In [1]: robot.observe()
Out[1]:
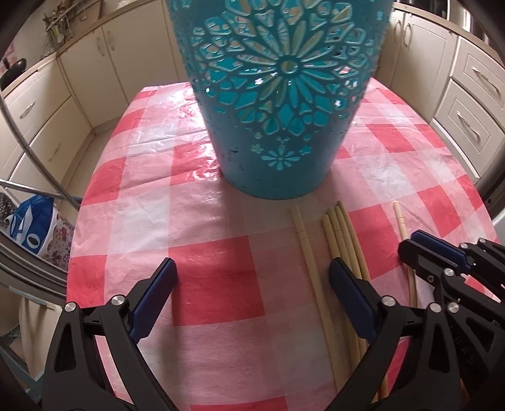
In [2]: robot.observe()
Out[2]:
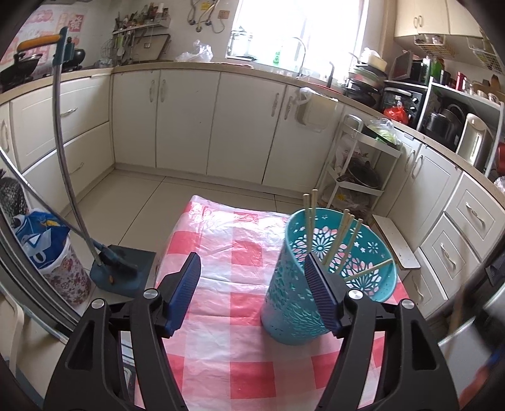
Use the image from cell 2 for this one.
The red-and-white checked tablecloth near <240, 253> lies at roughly 34.0 centimetres from the camera.
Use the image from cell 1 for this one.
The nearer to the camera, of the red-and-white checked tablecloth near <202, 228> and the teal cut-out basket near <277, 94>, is the teal cut-out basket.
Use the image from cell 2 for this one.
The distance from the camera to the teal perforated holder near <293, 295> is 15.9 centimetres.
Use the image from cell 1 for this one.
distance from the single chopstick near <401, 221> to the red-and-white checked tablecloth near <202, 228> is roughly 16.0 centimetres
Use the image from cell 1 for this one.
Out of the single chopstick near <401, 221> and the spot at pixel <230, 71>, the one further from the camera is the single chopstick near <401, 221>.
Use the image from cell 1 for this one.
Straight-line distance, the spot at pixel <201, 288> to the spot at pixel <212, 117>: 10.1 centimetres.
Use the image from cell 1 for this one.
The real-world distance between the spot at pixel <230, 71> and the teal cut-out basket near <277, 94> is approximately 2.2 centimetres.
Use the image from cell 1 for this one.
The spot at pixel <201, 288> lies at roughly 11.0 centimetres from the camera.
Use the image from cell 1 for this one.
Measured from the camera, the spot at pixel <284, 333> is 9.3 centimetres away.
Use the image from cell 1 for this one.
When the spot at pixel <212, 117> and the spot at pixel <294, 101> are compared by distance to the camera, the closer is the spot at pixel <294, 101>.
